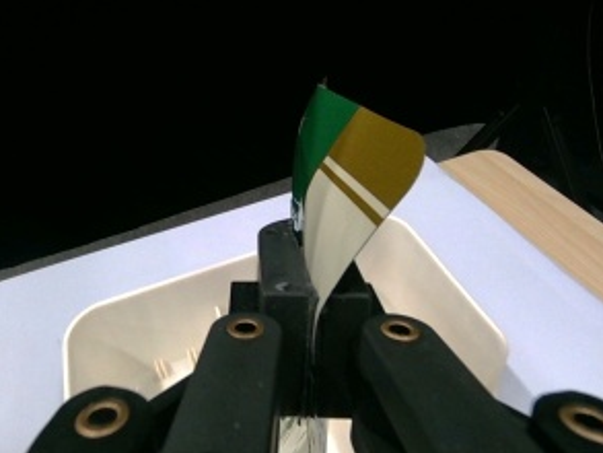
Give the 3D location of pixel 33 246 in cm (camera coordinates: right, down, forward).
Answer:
(-68.1, 5.0, 106.7)

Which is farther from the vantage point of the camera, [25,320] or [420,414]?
[25,320]

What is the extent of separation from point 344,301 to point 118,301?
9.23 inches

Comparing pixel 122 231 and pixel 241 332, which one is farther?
pixel 122 231

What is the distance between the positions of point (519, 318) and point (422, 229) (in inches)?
4.54

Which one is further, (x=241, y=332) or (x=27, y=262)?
(x=27, y=262)

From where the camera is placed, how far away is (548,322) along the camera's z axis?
36.9 centimetres

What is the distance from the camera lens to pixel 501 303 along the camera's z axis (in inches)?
15.08

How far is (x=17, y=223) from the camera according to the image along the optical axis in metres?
1.001

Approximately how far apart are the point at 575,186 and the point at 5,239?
154.2 cm

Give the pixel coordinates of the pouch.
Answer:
(350,186)

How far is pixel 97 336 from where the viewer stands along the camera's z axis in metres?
0.281

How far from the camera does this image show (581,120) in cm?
127.0

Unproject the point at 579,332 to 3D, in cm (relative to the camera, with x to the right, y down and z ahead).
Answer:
(20.8, 8.0, 36.2)

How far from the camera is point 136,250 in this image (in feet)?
1.421

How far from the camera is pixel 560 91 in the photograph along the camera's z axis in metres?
1.271

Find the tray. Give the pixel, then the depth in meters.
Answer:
(124, 336), 0.297 meters

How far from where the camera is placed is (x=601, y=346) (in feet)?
1.159

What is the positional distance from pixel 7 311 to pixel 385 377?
0.428 m
